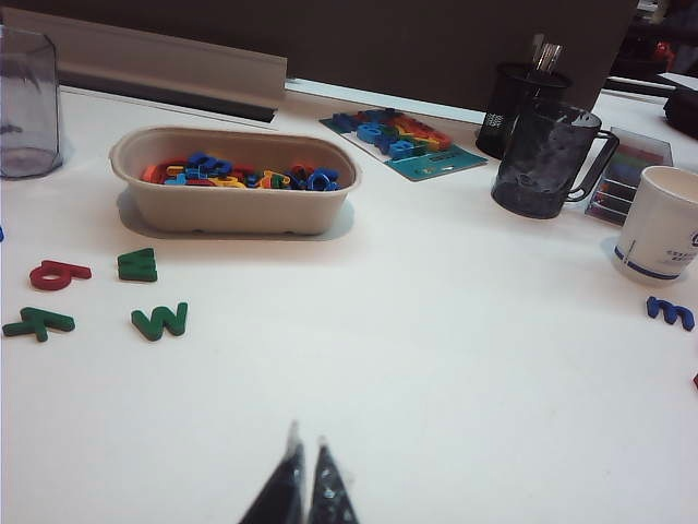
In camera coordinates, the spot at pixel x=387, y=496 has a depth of 237 millimeters.
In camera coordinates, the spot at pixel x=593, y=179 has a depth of 514 millimeters.
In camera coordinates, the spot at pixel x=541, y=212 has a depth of 500 millimeters.
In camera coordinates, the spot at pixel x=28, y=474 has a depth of 219 millimeters.
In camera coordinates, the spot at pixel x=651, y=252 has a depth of 412 millimeters.
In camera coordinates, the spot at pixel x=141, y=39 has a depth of 638 millimeters.
